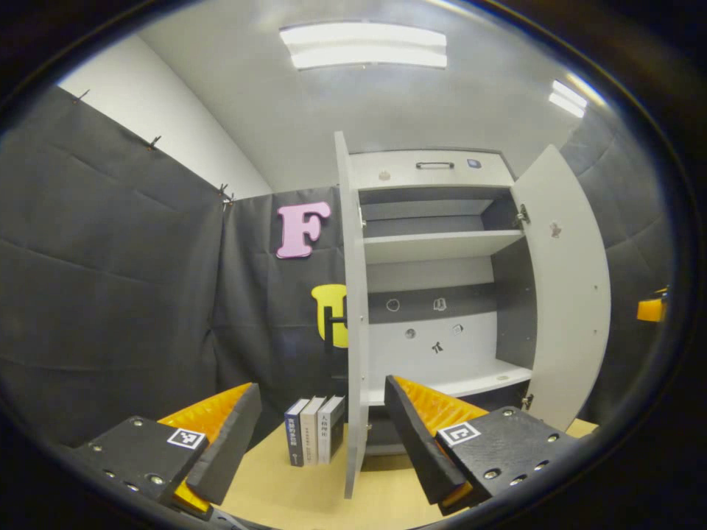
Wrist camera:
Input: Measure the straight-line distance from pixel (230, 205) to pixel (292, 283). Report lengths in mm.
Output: Just about 685 millimeters.
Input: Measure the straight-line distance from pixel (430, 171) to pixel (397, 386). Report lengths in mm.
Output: Just about 666 millimeters.
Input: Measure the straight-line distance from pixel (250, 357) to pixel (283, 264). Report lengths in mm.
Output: Just about 540 millimeters.
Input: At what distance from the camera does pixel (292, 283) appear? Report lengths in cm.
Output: 107.6 centimeters from the camera.
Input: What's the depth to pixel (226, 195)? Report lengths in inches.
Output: It's 49.0 inches away.
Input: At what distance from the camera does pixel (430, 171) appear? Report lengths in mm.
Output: Somewhere near 625 millimeters.
